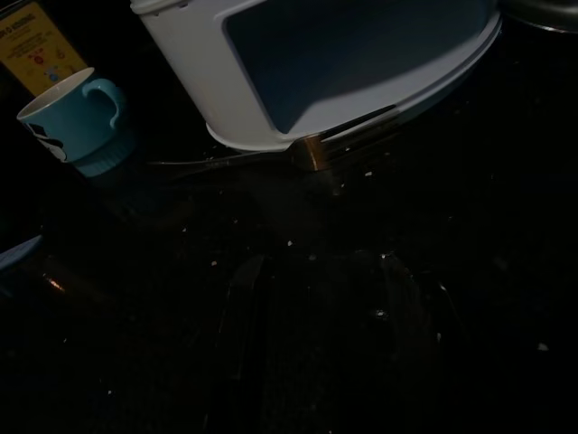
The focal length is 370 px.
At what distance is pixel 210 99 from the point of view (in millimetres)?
241

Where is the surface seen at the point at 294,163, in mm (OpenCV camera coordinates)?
(2, -30, 212)

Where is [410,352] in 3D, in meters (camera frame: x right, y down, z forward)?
(0.024, 0.027, 0.074)

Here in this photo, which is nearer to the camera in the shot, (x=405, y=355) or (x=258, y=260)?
(x=405, y=355)

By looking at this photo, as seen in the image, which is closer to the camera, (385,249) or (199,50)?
(385,249)

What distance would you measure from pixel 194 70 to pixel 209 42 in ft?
0.093

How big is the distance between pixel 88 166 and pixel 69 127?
0.042 m

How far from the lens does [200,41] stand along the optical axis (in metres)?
0.203

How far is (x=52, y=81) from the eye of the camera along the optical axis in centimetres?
38.6

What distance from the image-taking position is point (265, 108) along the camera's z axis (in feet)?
0.779

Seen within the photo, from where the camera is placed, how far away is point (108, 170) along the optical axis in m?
0.361

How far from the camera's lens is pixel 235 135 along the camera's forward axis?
25.8 centimetres

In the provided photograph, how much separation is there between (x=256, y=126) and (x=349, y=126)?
6.0cm

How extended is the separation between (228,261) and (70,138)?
0.239 metres

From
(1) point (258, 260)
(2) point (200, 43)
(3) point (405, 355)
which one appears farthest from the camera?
(2) point (200, 43)

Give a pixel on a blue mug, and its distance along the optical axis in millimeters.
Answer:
(77,118), 327 millimeters

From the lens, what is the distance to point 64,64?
1.255 ft

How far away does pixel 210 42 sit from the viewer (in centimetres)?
20.0
